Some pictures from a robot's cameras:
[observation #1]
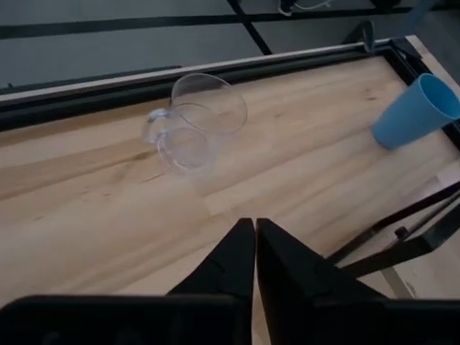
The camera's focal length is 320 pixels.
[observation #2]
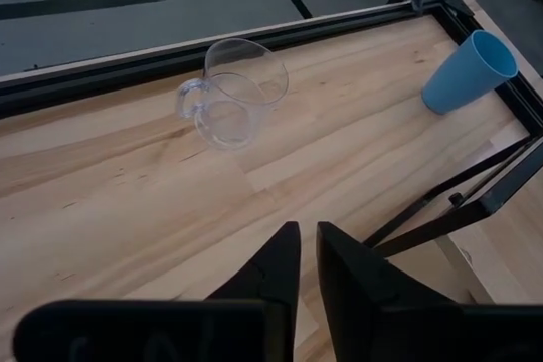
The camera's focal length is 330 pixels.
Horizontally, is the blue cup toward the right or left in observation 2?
Right

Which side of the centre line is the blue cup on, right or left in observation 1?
Right

